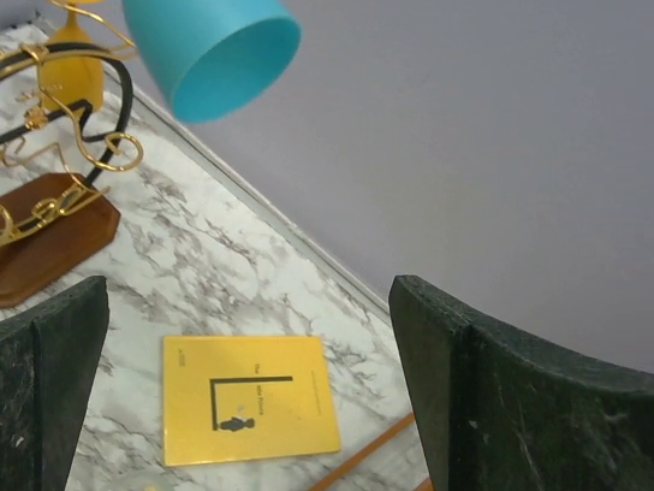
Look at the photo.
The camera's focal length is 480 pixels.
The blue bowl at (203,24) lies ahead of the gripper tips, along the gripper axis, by five inches.
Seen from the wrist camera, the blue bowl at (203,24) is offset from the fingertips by one inch left.
